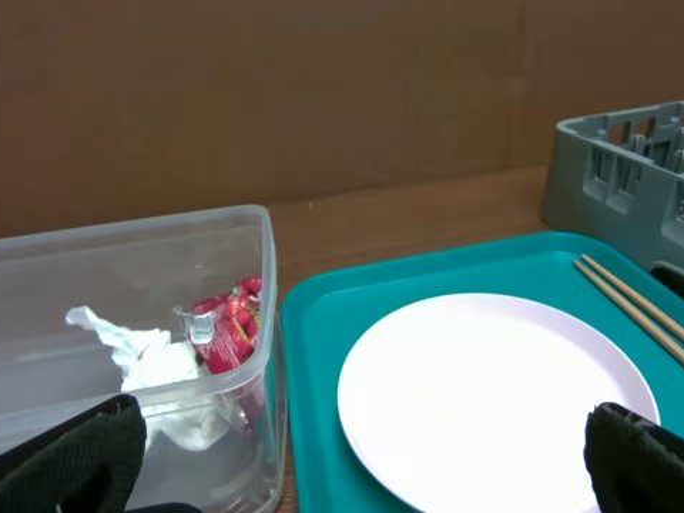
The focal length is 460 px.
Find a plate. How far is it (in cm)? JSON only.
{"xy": [478, 371], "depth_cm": 31.3}
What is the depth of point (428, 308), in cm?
35.1
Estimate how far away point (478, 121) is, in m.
0.61
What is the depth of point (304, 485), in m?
0.25
